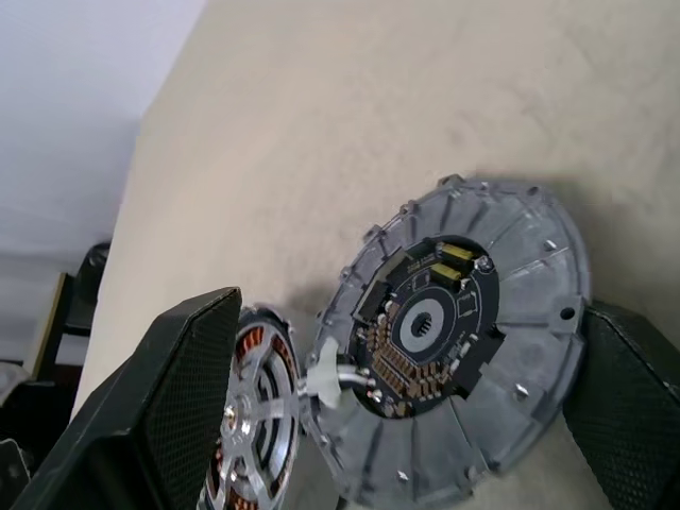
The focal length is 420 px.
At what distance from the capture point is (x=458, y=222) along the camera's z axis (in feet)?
0.387

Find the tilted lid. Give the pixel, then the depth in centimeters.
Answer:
(468, 340), 10.1 centimeters

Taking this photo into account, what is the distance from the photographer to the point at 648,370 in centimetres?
6.5

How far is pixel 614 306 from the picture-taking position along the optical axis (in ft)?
0.267

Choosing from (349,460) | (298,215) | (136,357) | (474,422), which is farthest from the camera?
(298,215)

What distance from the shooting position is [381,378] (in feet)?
0.403

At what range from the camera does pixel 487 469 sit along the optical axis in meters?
0.081

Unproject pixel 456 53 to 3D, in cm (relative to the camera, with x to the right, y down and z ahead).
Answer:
(4.9, -8.3, 17.0)

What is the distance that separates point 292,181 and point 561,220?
181mm

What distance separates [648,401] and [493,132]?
0.104m

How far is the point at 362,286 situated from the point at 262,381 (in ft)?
0.188

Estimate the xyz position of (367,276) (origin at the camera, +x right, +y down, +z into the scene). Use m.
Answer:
(0.011, 0.007, 0.144)

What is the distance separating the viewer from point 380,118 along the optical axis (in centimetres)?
19.7

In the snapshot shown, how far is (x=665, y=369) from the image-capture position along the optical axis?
6.4cm

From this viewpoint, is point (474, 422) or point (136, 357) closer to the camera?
point (136, 357)

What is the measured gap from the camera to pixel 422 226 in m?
0.128

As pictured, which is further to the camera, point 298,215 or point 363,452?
point 298,215
